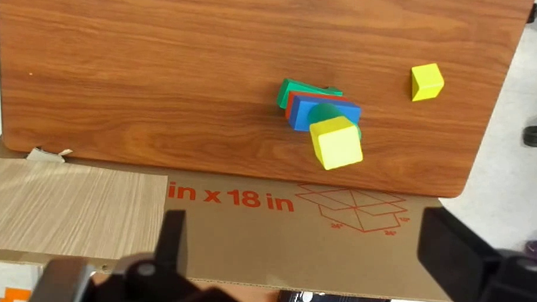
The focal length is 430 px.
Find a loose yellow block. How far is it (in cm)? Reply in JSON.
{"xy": [426, 83], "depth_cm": 50.1}
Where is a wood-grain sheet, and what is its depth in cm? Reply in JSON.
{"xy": [74, 208], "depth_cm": 48.1}
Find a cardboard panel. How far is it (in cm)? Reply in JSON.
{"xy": [280, 252], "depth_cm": 48.0}
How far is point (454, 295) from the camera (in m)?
0.138
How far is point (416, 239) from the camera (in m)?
0.533
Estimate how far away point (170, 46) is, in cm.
49.2
